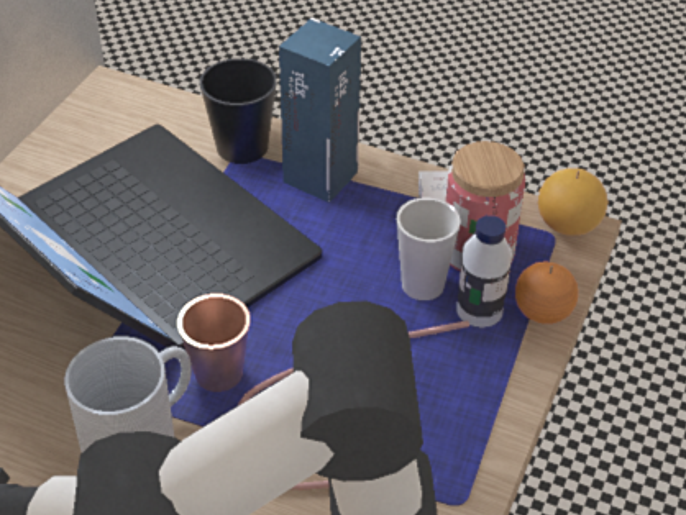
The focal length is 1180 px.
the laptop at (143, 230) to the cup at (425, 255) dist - 0.3 m
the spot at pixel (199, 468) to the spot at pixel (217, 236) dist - 0.6 m
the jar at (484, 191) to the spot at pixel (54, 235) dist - 0.5 m
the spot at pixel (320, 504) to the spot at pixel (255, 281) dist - 0.3 m
